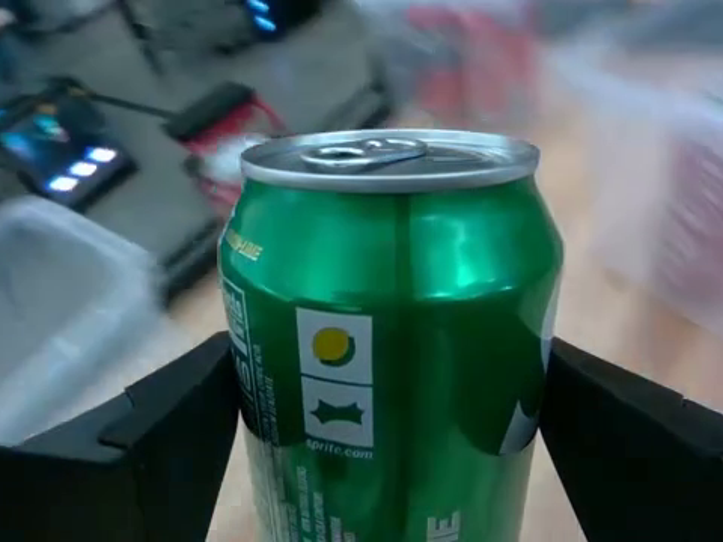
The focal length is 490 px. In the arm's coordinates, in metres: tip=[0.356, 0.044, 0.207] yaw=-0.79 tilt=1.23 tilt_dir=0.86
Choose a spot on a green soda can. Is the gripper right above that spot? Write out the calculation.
Green soda can: pixel (390, 318)
Spot straight below the gripper: (386, 360)
Gap right in the picture ~ 0.006 m
Gap up in the picture ~ -0.023 m, ignoring height (the point only appears above the landing spot because of the viewpoint)
Picture right, in the arm's axes = (cos(yaw), sin(yaw)) = (cos(-0.79), sin(-0.79)) = (0.704, -0.710)
Picture up, in the arm's axes = (-sin(yaw), cos(yaw)) = (0.710, 0.704)
Move = gap right * picture right + gap up * picture up = 0.006 * (0.704, -0.710) + (-0.023) * (0.710, 0.704) = (-0.012, -0.020) m
Goal = tip + move = (0.356, 0.044) + (-0.012, -0.020) = (0.344, 0.024) m
Length of the move = sqrt((-0.012)**2 + (-0.020)**2) = 0.023 m
Lined up (within 0.02 m)? 0.023 >= 0.02, so no
